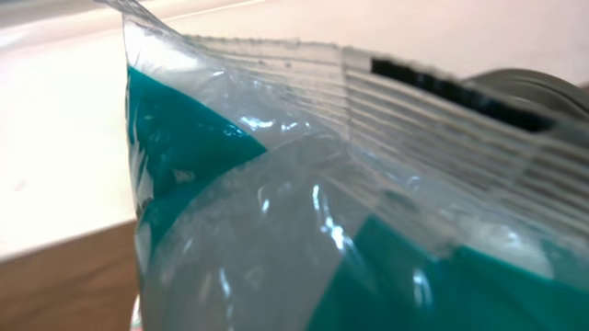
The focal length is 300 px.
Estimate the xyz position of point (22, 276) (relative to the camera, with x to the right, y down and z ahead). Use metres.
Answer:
(-0.483, 0.194, 0.522)

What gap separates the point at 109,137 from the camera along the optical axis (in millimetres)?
413

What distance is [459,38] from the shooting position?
435 mm

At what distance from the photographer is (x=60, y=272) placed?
0.52 m

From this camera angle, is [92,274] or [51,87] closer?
[51,87]

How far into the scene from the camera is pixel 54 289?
0.51 meters

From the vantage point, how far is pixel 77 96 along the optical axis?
14.09 inches

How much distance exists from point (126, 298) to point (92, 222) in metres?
0.15

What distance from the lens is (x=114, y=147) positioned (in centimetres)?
43.0

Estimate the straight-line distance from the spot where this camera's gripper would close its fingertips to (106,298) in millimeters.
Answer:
541

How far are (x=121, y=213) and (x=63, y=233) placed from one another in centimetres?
10.3

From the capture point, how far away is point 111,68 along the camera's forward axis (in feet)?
1.15

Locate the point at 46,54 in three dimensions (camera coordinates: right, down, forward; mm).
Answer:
(-271, -121, 320)

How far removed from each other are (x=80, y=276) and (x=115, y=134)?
0.29 meters

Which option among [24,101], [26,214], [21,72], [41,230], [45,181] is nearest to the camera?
[21,72]

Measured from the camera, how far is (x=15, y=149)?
382 millimetres

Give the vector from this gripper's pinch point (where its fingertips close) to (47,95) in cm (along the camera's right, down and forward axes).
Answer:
(-29.1, -11.7, 25.1)

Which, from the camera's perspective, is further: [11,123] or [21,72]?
[11,123]

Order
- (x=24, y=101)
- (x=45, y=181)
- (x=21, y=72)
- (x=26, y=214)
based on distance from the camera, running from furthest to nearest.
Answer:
(x=26, y=214) → (x=45, y=181) → (x=24, y=101) → (x=21, y=72)

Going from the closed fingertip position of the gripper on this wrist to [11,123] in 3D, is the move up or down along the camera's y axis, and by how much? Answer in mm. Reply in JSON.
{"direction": "up", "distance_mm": 85}

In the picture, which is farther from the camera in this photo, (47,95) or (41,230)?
(41,230)

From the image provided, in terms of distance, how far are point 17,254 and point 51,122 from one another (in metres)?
0.33

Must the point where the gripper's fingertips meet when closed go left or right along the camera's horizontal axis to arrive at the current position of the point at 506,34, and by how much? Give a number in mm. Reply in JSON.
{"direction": "right", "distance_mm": 324}

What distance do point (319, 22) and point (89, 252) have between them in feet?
1.82

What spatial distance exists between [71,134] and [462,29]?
0.57 meters

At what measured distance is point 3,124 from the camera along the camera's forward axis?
1.159 ft

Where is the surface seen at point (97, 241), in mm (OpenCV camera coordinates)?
(-372, 140, 553)
